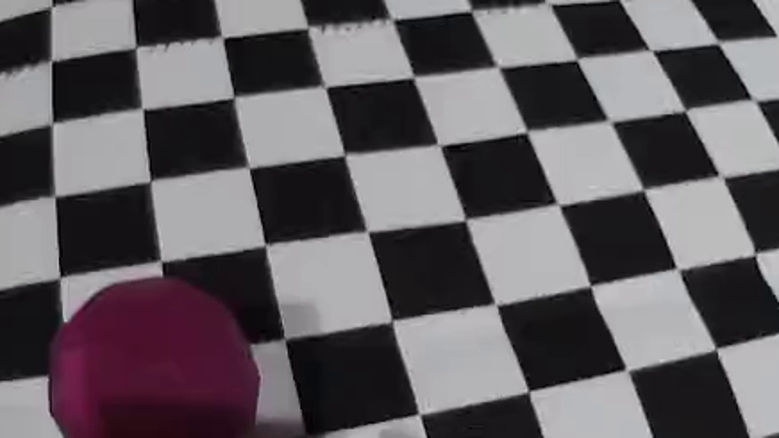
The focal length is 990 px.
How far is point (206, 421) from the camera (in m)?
0.145
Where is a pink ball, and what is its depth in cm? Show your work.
Position in the image: (154, 378)
Edges: (50, 381), (258, 381)
Size in the image = 258 - 50 = 208 px
Physical size ≈ 3.3 cm
Depth = focal length * physical size / size in the image = 990 * 3.3 / 208 = 15.7 cm
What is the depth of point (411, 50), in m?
0.221
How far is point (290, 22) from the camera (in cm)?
22.3
